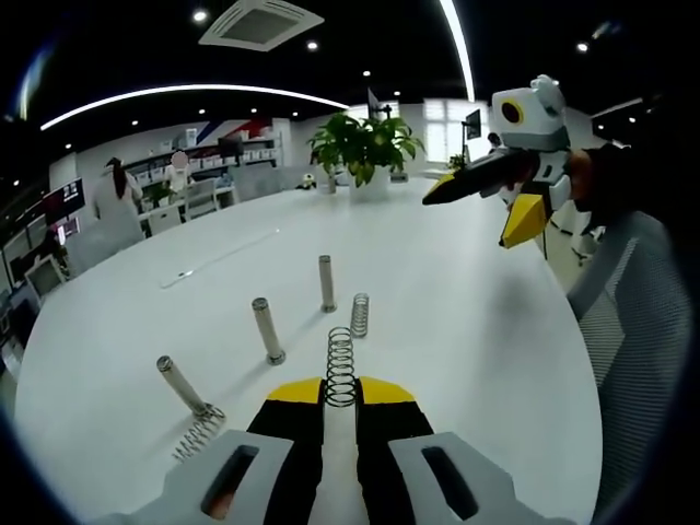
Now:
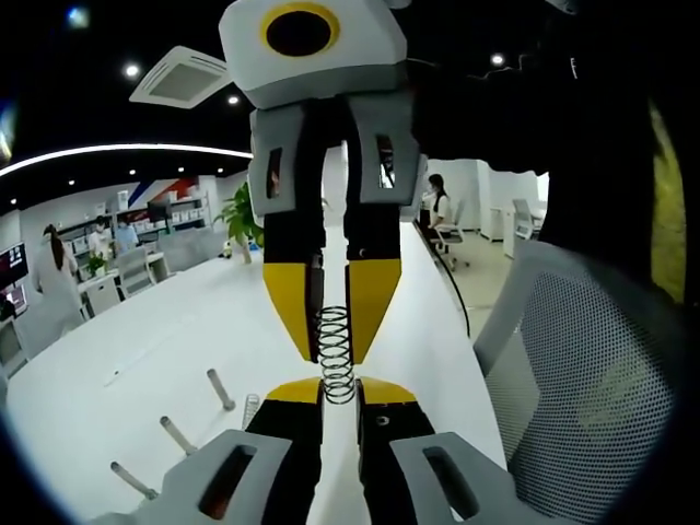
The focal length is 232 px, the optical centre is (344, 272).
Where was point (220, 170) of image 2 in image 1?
[295, 113]
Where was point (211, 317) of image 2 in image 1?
[298, 230]
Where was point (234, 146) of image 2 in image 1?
[311, 90]
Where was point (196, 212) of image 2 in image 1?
[268, 152]
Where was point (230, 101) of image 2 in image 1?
[309, 46]
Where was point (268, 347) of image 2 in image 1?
[369, 258]
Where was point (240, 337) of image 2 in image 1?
[334, 248]
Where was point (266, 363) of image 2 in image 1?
[369, 272]
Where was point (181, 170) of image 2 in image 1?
[253, 110]
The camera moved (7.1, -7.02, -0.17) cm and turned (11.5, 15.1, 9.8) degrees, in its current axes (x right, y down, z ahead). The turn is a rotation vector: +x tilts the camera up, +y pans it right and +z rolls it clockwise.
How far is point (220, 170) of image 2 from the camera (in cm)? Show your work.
Match in image 1: (295, 113)
Lens distortion: too large to triangulate
Estimated depth ≈ 565.6 cm
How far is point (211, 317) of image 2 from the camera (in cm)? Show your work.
Match in image 1: (298, 230)
Lens distortion: too large to triangulate
Estimated depth ≈ 46.9 cm
